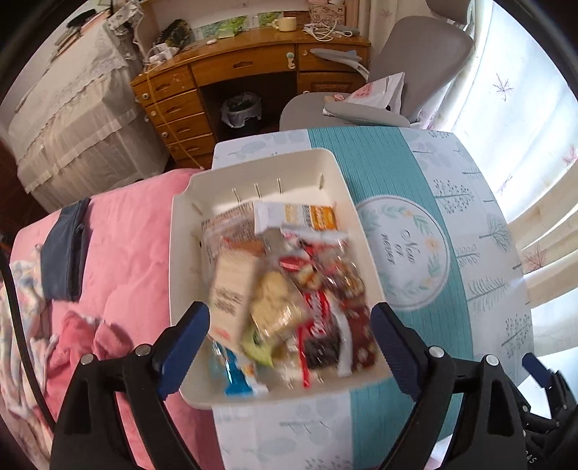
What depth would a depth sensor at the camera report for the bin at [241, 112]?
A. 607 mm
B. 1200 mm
B
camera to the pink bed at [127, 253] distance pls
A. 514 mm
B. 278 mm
A
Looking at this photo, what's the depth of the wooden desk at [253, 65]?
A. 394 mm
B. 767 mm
B
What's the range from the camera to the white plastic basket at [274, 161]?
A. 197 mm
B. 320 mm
B
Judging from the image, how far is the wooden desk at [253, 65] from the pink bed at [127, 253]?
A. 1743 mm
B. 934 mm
B
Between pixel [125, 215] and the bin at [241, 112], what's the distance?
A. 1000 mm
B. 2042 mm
A
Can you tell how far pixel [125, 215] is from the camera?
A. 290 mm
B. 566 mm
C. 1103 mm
B
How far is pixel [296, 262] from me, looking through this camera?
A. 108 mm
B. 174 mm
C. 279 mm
C
